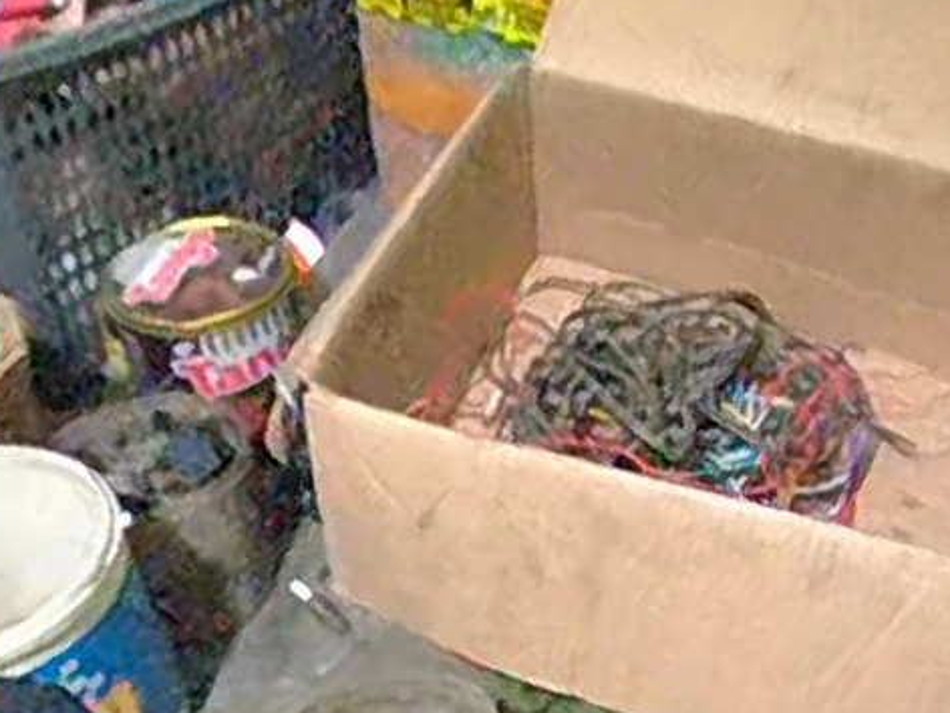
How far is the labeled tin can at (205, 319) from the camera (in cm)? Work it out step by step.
Edge pixels: (98, 309), (311, 309)
True span ≈ 17.6 cm
Apparent span = 311 − 98 = 213 px
Focal length ≈ 1380 px
Distance from the camera = focal length × true span / apparent span = 1380 × 17.6 / 213 = 114.0 cm
